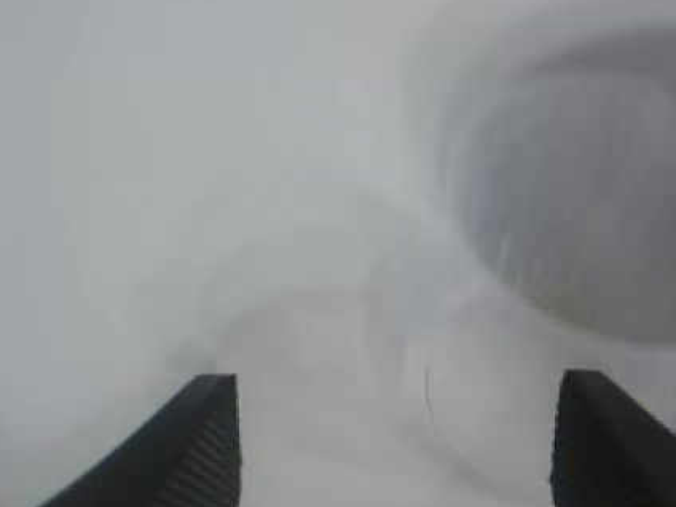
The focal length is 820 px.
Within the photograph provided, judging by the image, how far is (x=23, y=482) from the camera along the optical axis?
0.222 meters

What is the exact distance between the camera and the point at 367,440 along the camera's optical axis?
9.10 inches

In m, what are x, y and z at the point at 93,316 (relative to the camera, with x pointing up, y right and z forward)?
(-0.019, -0.072, 0.252)

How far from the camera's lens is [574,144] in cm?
29.9

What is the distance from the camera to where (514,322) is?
10.00 inches

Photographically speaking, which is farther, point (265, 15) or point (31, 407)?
point (265, 15)

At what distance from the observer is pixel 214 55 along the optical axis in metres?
0.318

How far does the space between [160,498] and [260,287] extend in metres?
0.171

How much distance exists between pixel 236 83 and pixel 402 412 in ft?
0.467

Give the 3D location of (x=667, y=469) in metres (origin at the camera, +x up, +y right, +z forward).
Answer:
(-0.024, 0.036, 0.088)

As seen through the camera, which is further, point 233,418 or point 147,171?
point 147,171

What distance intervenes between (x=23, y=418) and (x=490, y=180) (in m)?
0.166

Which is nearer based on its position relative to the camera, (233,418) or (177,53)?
(233,418)

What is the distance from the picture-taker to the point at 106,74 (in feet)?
1.019

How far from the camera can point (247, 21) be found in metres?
0.331

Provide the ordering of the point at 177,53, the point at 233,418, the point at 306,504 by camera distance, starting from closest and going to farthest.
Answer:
the point at 233,418 → the point at 306,504 → the point at 177,53

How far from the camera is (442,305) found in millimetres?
261

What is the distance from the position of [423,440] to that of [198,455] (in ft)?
0.452

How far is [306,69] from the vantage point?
316mm

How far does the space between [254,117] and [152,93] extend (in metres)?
0.038

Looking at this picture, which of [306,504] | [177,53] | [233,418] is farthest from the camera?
[177,53]

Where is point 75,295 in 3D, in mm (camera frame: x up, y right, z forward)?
(-13, -78, 255)

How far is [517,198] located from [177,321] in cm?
12.3
